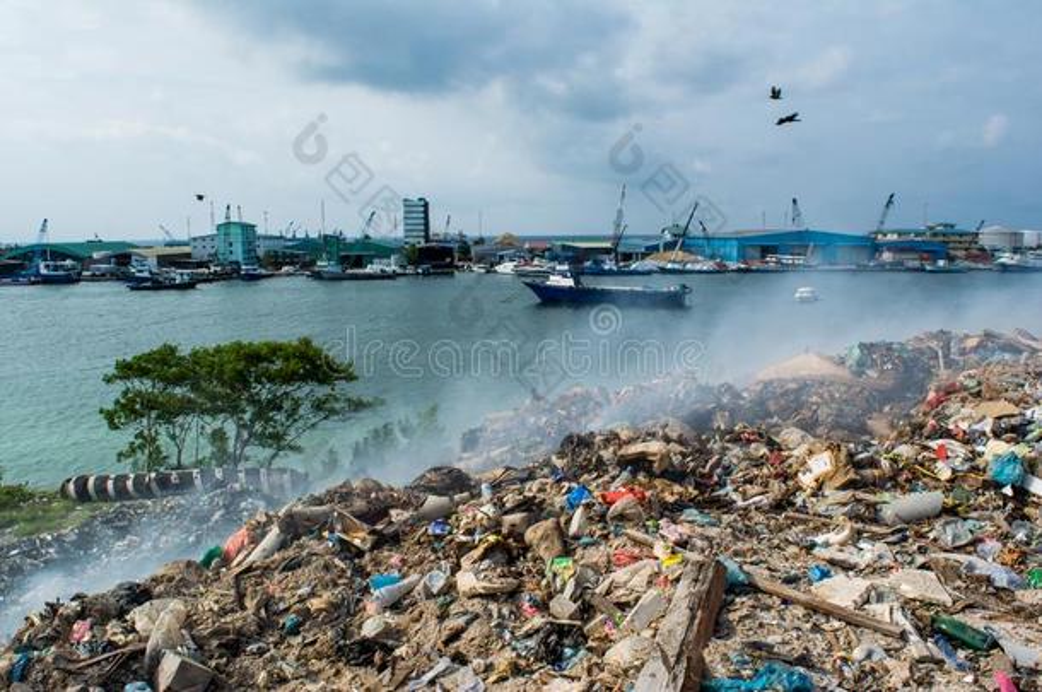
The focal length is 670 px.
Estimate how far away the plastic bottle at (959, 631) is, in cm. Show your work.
Opposite edges: (931, 618), (995, 647)
Real span ≈ 37.5 cm
Span in pixels = √((995 - 931)² + (647 - 618)²) = 70 px
Distance = focal length × real span / span in pixels = 670 × 37.5 / 70 = 358.9 cm
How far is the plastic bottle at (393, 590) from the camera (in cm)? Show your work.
Opposite edges: (371, 601), (421, 577)
Real span ≈ 37.8 cm
Span in pixels = √((421 - 371)² + (601 - 577)²) = 55 px
Distance = focal length × real span / span in pixels = 670 × 37.8 / 55 = 460.5 cm
